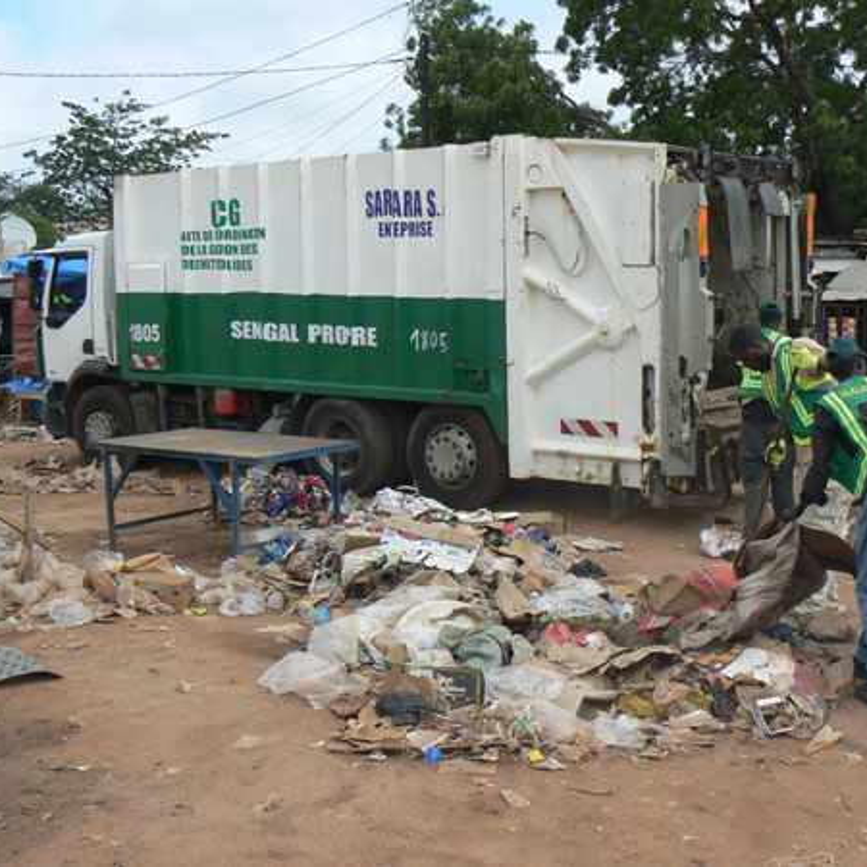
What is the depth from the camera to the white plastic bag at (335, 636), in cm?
539.8
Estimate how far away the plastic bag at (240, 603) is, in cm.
645.7
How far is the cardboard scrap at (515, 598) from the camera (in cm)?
584.0
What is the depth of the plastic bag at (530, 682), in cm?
493.0
